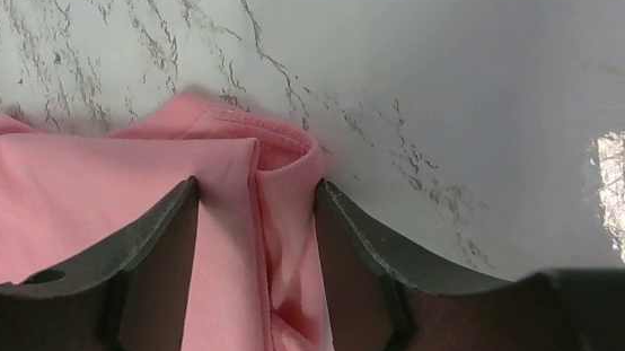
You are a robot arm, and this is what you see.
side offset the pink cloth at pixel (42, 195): Left 4.0 inches
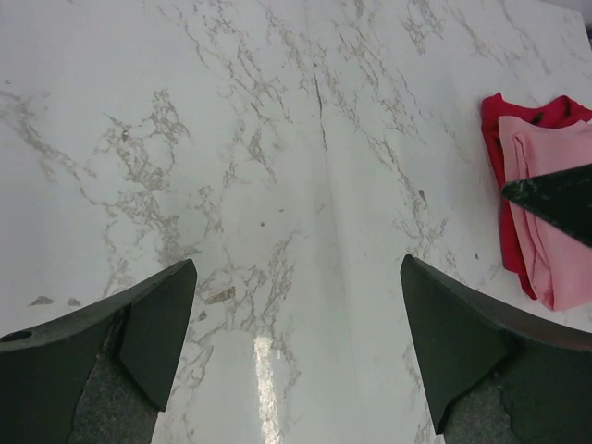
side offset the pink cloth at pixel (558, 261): Right 10.7 inches
